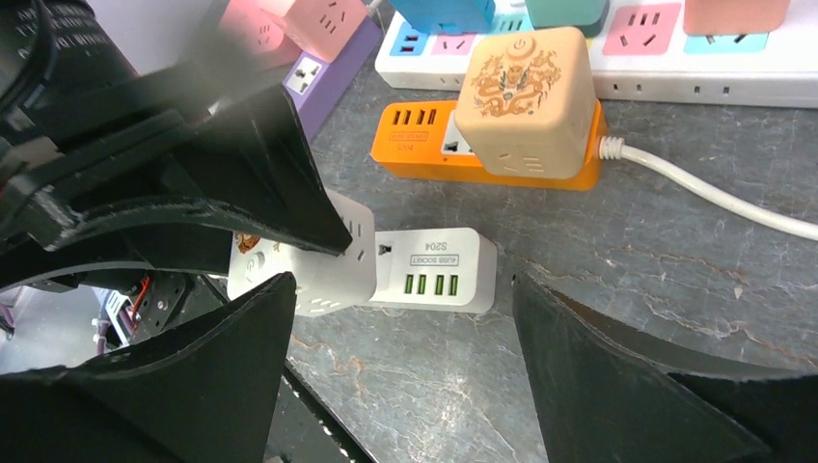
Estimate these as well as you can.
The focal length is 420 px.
If a wipe transition reveals the image starting from the left edge, is the gripper revealed after or before the tan cube at pixel x=527, y=101?
before
If a reach ended at the purple socket block at pixel x=316, y=81 instead of the tan cube at pixel x=527, y=101, which way must the arm go to fix it, left or right?
right
A gripper starting at the camera moves straight at a fixed speed. Which of the pink cube at pixel x=319, y=23 or the tan cube at pixel x=527, y=101 takes more time to reach?
the pink cube
Suppose the white socket block at pixel x=438, y=260 were placed in the purple socket block at pixel x=316, y=81's spot. Would it appear smaller in the camera image than it does now?
yes
To make the purple socket block at pixel x=316, y=81 as far from the camera as the white socket block at pixel x=438, y=260, which way would the purple socket block at pixel x=316, y=81 need to move, toward the camera or away from the camera?
toward the camera
